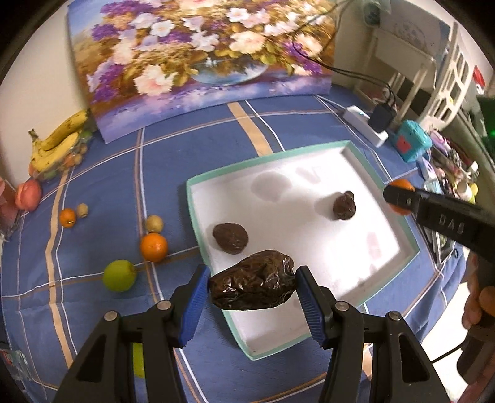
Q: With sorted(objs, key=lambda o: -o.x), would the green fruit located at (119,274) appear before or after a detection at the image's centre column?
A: after
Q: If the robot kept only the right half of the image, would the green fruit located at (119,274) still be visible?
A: no
